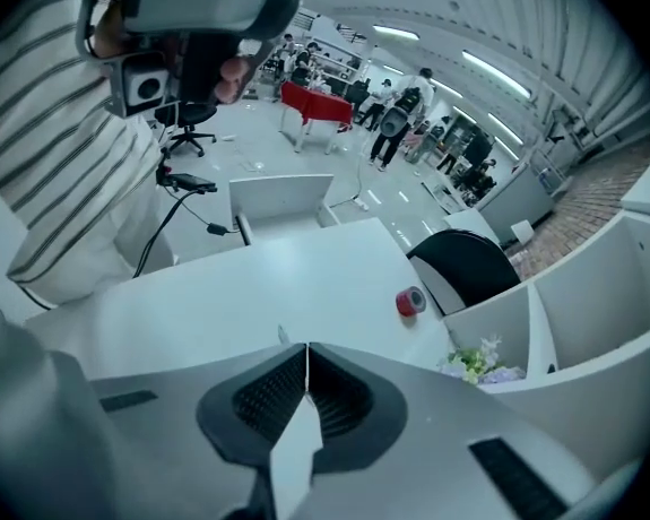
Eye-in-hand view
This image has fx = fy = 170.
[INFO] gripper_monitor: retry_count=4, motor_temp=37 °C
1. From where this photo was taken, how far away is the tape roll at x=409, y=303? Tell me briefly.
Close to 0.36 m.
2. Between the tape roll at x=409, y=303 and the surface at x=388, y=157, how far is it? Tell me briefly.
The distance is about 3.18 m.
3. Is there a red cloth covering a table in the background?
Yes, a table in the background is covered with a red cloth.
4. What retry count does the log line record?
4
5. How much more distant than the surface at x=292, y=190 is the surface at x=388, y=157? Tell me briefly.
It's 2.13 m deeper.
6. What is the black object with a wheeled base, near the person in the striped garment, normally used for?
Sitting on
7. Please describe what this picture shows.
The picture shows a wide-angle view past a gripper towards a white work surface, with a person in a striped garment at the left and several people in a large, brightly lit room beyond.
